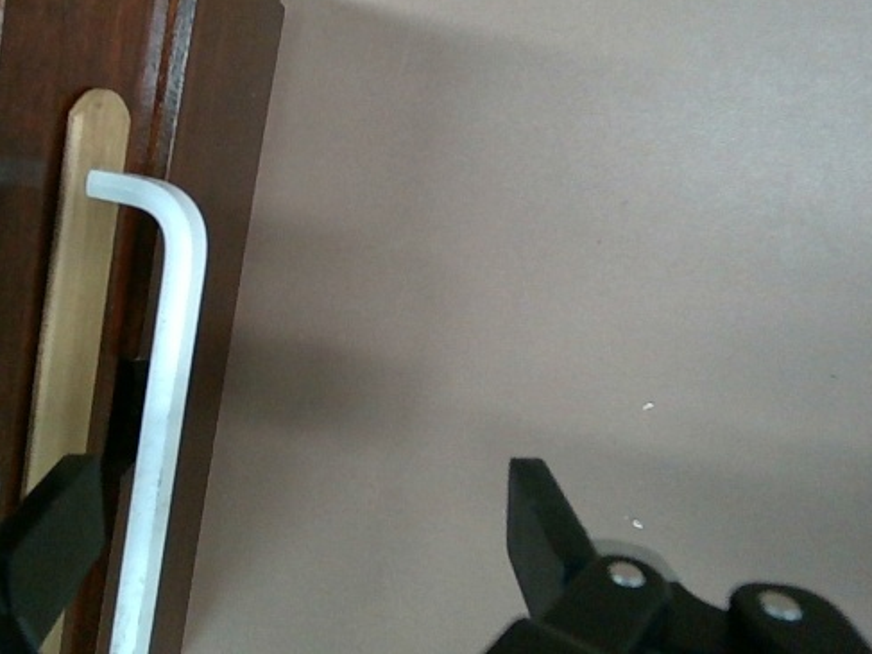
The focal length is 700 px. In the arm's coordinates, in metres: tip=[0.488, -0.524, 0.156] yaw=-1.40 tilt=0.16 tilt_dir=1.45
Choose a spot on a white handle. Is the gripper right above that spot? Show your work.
White handle: pixel (176, 214)
Going straight down, the gripper lands at: (381, 349)
Error right in the picture: about -0.033 m
Error up in the picture: about 0.067 m
Picture right, in the arm's axes = (cos(yaw), sin(yaw)) = (cos(-1.40), sin(-1.40)) = (0.170, -0.985)
Picture up, in the arm's axes = (-sin(yaw), cos(yaw)) = (0.985, 0.170)
Move = error right * picture right + error up * picture up = -0.033 * (0.170, -0.985) + 0.067 * (0.985, 0.170) = (0.060, 0.044) m
Target = tip + move = (0.488, -0.524) + (0.060, 0.044) = (0.548, -0.480) m
Distance to move = sqrt(0.060^2 + 0.044^2) = 0.074 m
Lined up (within 0.02 m)? 0.074 >= 0.02, so no
